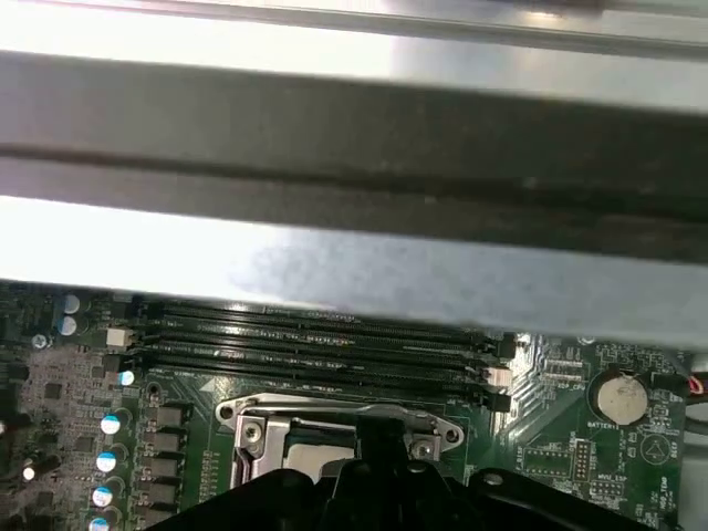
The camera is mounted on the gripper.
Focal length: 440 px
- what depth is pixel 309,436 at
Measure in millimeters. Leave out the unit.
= 176
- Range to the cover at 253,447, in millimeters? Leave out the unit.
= 178
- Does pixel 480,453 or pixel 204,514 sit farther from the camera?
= pixel 480,453
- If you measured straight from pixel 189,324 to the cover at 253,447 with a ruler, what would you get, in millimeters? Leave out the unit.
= 57
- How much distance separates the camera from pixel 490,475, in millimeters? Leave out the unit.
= 108
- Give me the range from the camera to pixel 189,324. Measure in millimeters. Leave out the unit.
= 182
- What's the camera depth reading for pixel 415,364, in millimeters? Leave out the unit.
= 180
